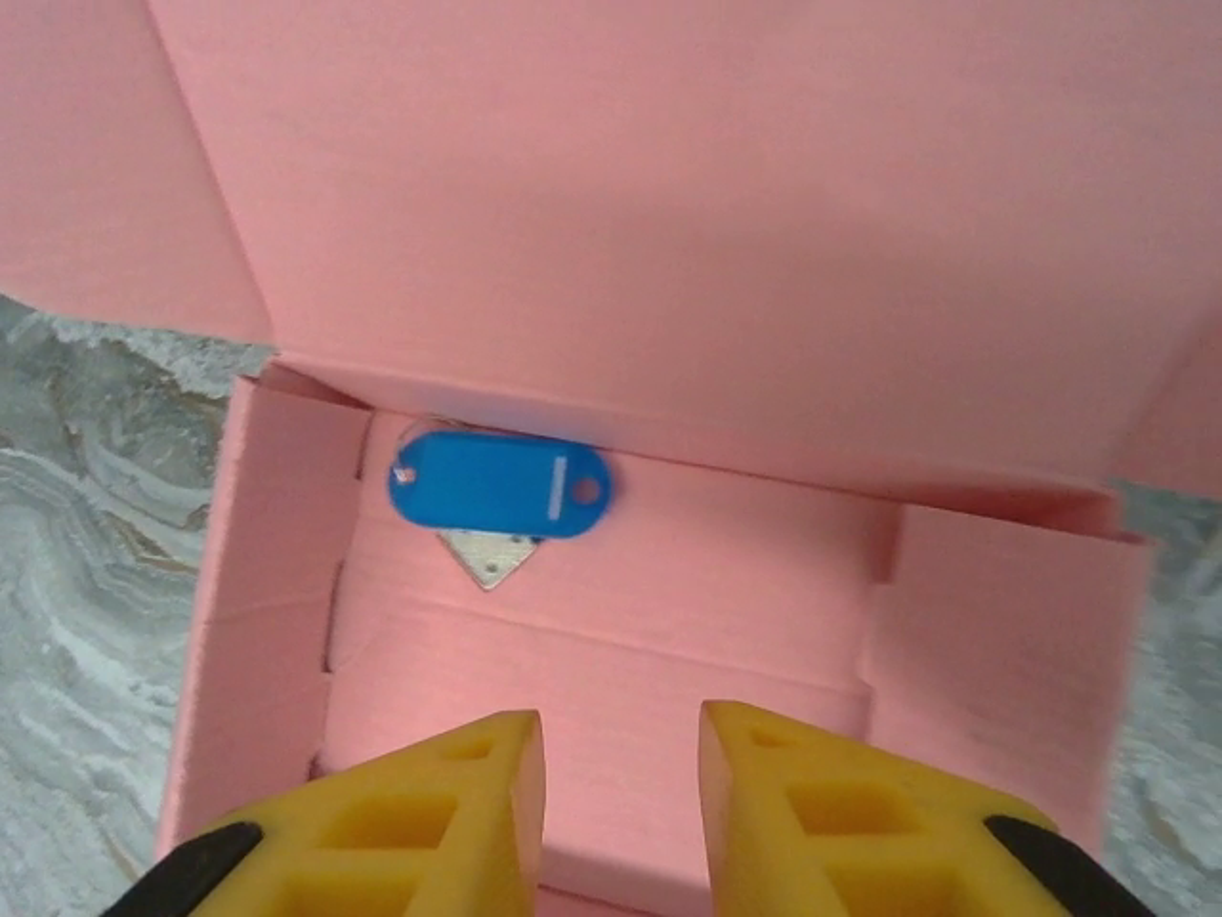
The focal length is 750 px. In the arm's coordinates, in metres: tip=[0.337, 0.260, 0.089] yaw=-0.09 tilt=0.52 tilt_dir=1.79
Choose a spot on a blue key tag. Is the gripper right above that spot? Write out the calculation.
Blue key tag: pixel (501, 484)
Going straight down, the gripper lands at: (675, 635)
Offset right in the picture ≈ -0.035 m
Offset up in the picture ≈ 0.034 m
Picture right, in the arm's axes = (cos(yaw), sin(yaw)) = (cos(-0.09), sin(-0.09)) = (0.996, -0.090)
Picture up, in the arm's axes = (-sin(yaw), cos(yaw)) = (0.090, 0.996)
Move = offset right · picture right + offset up · picture up = -0.035 · (0.996, -0.090) + 0.034 · (0.090, 0.996) = (-0.032, 0.037) m
Target = tip + move = (0.337, 0.260) + (-0.032, 0.037) = (0.305, 0.297) m
Length of the move = √((-0.032)² + 0.037²) = 0.049 m
Lined up (within 0.02 m)? 0.049 ≥ 0.02, so no
